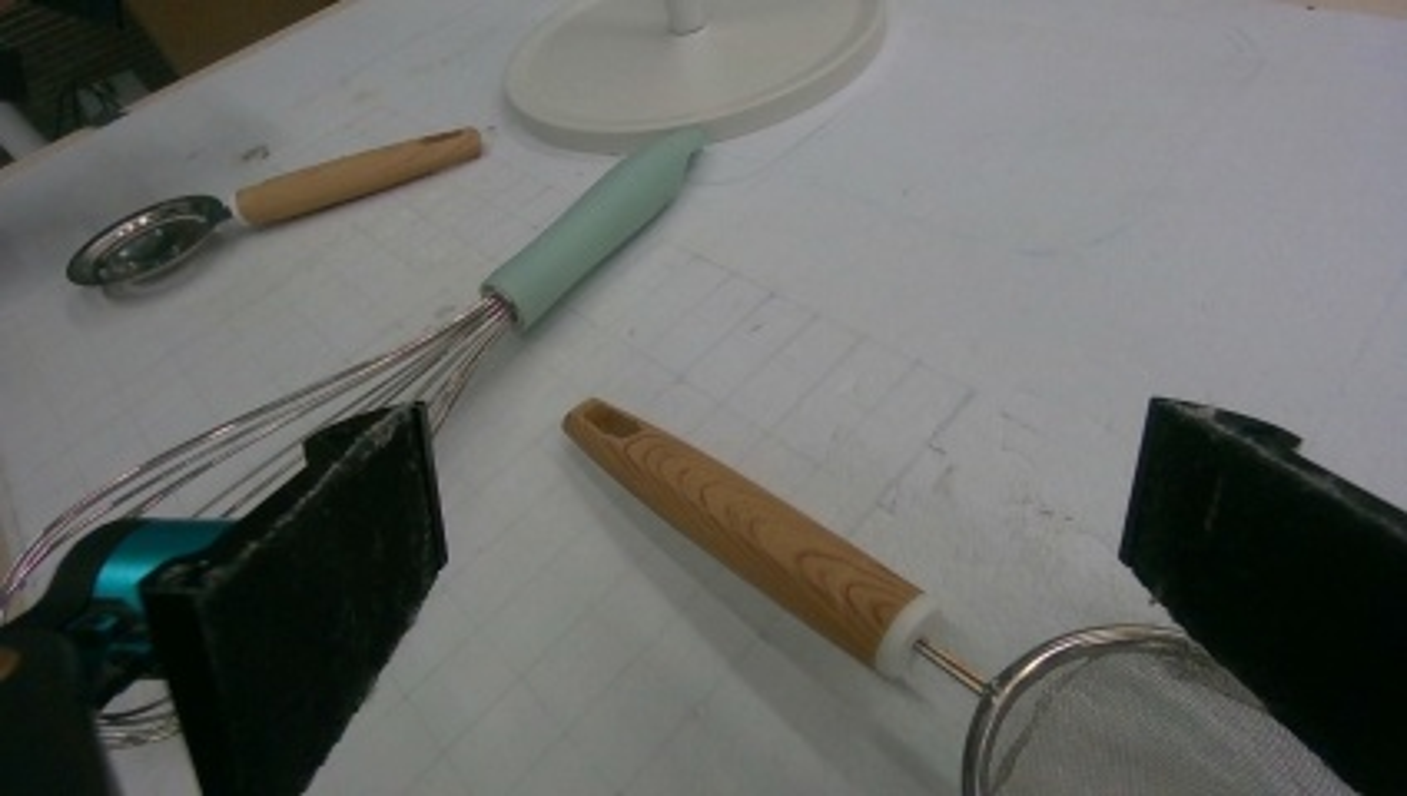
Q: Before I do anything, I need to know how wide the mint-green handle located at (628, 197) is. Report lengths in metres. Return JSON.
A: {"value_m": 0.022}
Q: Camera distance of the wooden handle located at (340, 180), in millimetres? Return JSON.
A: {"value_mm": 348}
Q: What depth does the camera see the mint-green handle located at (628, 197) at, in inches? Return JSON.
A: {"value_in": 11.0}
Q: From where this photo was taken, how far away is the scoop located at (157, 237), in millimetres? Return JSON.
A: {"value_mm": 358}
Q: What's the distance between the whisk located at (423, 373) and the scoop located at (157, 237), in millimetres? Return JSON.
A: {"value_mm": 212}
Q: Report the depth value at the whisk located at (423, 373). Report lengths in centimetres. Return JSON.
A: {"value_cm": 25.8}
